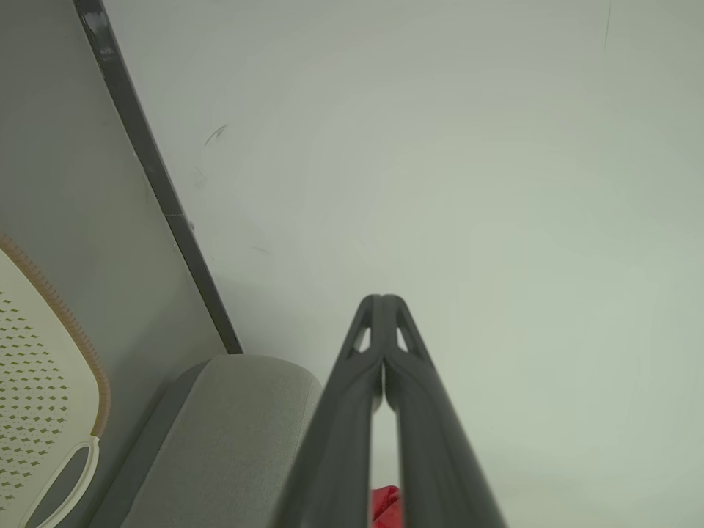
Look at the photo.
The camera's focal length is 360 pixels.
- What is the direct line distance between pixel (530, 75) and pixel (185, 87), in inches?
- 25.8 inches.
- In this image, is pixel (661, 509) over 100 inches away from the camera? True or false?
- False.
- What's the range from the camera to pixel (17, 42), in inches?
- 21.6 inches.
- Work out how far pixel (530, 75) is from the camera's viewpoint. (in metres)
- 0.642 metres.
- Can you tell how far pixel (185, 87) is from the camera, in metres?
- 0.726 metres.
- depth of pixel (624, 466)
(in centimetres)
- 123.8 centimetres.
